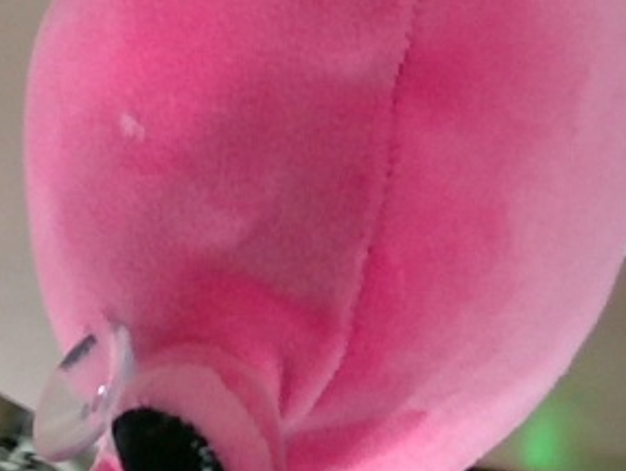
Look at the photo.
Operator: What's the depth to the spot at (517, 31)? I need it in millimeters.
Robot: The depth is 149 mm.
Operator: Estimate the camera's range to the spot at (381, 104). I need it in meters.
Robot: It's 0.141 m away.
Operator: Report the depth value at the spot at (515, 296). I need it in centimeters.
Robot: I'd estimate 15.8 cm.
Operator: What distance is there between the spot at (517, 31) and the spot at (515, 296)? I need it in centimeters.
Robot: Estimated: 4.8 cm.
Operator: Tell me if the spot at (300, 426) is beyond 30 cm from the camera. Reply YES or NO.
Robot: NO
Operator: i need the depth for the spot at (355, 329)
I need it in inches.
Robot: Somewhere near 5.7 in.
